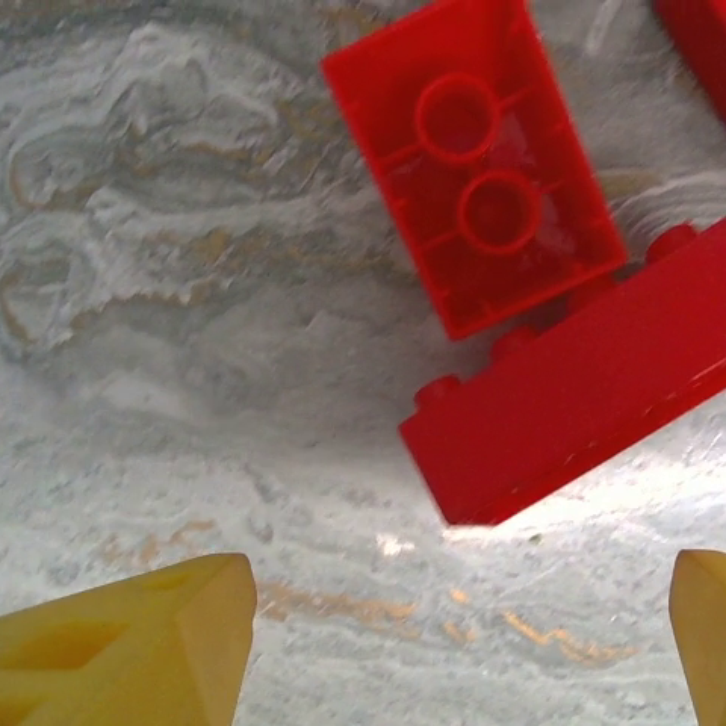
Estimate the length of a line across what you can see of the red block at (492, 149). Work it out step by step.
True span ≈ 3.1 cm
Endpoints: (385, 199), (569, 115)
Span in the image = sqrt((569 - 385)^2 + (199 - 115)^2) = 202 px
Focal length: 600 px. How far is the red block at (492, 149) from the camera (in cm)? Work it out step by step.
Depth = focal length * true span / span in the image = 600 * 3.1 / 202 = 9.2 cm
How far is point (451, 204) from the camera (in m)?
0.097
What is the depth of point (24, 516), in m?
0.131
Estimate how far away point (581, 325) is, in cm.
9.6
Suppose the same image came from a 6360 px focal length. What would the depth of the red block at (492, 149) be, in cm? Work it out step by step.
Depth = focal length * true span / span in the image = 6360 * 3.1 / 202 = 97.6 cm
